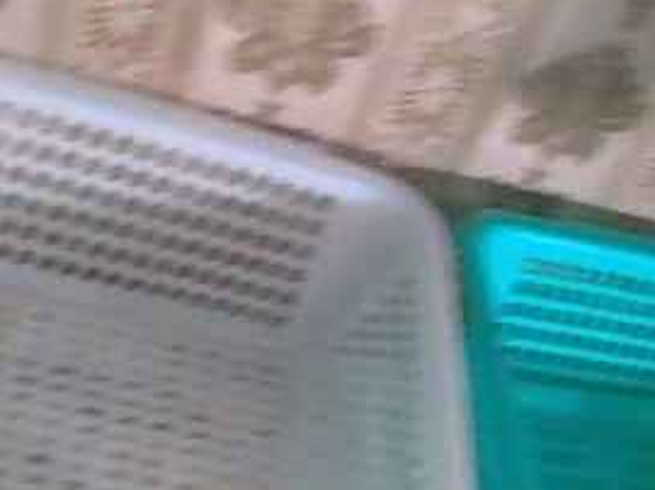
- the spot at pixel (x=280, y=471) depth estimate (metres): 0.435
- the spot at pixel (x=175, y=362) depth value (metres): 0.459
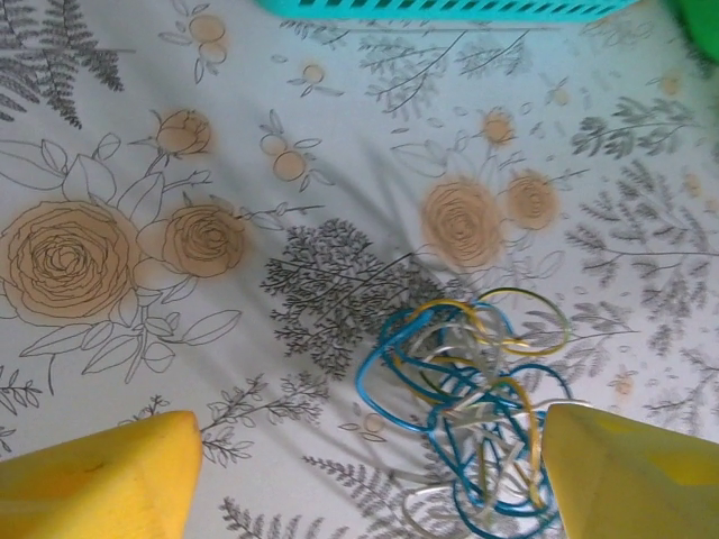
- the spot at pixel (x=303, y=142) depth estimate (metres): 0.172
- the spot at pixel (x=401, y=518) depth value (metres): 0.160
